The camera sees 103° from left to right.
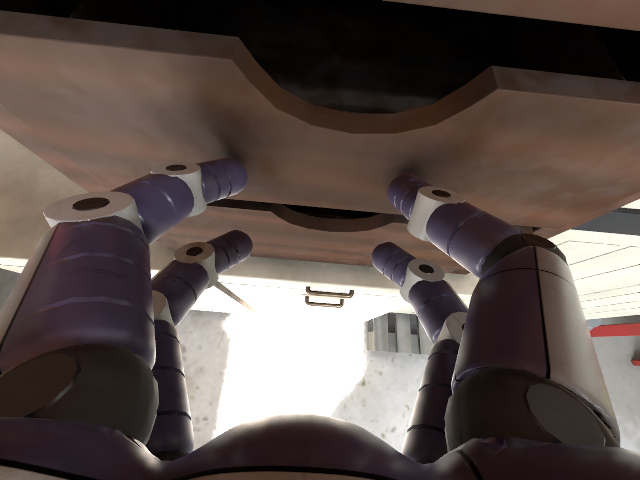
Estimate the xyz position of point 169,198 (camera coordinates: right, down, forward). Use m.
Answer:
(-0.075, -0.021, 0.128)

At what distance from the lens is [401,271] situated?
0.191 m

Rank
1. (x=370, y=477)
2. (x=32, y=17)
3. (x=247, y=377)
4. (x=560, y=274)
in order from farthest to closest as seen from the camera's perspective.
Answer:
(x=247, y=377) > (x=32, y=17) > (x=560, y=274) > (x=370, y=477)

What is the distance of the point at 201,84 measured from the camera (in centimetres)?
13.5

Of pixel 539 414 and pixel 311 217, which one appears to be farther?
pixel 311 217

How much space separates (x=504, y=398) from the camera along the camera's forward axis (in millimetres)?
52

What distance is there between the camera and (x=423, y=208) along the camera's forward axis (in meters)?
0.146

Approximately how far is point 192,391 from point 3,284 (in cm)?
106.0

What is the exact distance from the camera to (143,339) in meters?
0.064

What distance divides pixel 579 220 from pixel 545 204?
0.267 feet

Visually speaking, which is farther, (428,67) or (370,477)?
(428,67)

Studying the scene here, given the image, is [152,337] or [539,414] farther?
[152,337]

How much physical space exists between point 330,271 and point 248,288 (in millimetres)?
275

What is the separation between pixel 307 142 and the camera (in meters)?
0.168

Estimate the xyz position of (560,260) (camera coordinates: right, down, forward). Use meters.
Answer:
(0.089, 0.008, 0.095)

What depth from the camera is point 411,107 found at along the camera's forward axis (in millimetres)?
293

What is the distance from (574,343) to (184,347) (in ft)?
4.519

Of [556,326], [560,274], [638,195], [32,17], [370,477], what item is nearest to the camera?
[370,477]

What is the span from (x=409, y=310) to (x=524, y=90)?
989mm

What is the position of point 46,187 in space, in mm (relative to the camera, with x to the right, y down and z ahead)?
(-494, -95, 463)

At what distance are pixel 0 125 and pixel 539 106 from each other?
13.89 inches

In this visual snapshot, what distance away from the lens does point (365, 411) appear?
3.665ft

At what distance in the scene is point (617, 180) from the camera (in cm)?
18.1
